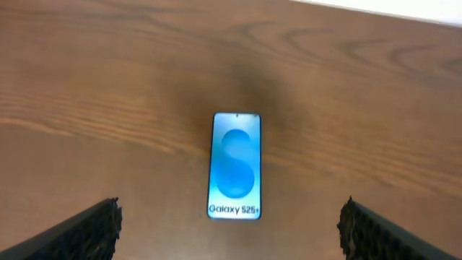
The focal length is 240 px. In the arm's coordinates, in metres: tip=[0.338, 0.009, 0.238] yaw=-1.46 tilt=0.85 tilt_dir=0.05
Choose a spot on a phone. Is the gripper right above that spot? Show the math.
Phone: at (234, 174)
Where the gripper would land: (219, 222)
Gap right in the image ≈ 0.020 m
Gap up in the image ≈ 0.065 m
Image right, in the arm's axes = (cos(yaw), sin(yaw)) = (cos(-1.46), sin(-1.46)) = (0.111, -0.994)
Image up, in the arm's axes = (-sin(yaw), cos(yaw)) = (0.994, 0.111)
Move = gap right * image right + gap up * image up = 0.020 * (0.111, -0.994) + 0.065 * (0.994, 0.111) = (0.067, -0.013) m
New position = tip + move = (0.338, 0.009) + (0.067, -0.013) = (0.405, -0.004) m
Distance to move = sqrt(0.067^2 + (-0.013)^2) = 0.068 m
Lined up (within 0.02 m)? 0.068 >= 0.02, so no
